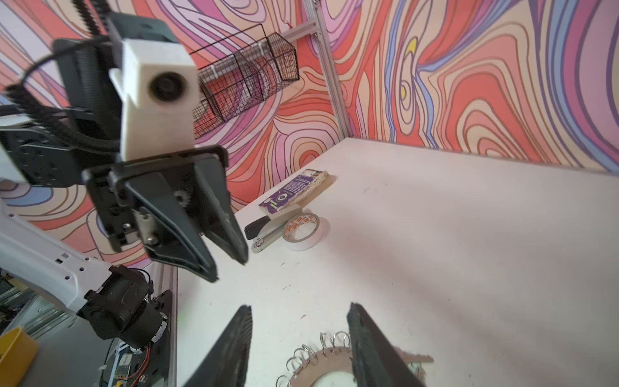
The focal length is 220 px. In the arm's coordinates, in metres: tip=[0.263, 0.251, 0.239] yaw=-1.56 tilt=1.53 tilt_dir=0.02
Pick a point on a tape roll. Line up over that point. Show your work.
Tape roll: at (304, 227)
Going straight down, the gripper lands: below the image
Gap right in the image ≈ -0.056 m
Gap up in the image ≈ 0.345 m
Image right, in the arm's axes = (cos(yaw), sin(yaw)) = (cos(-1.56), sin(-1.56)) = (0.011, -1.000)
Image up, in the arm's axes = (-sin(yaw), cos(yaw)) = (1.000, 0.011)
Move = gap right * image right + gap up * image up = -0.056 * (0.011, -1.000) + 0.345 * (1.000, 0.011) = (0.344, 0.060) m
Target = tip + move = (0.263, 0.251) + (0.344, 0.060) = (0.607, 0.311) m
Length of the move = sqrt(0.344^2 + 0.060^2) = 0.349 m
Lined up before the move (within 0.02 m)? 0.349 >= 0.02, so no
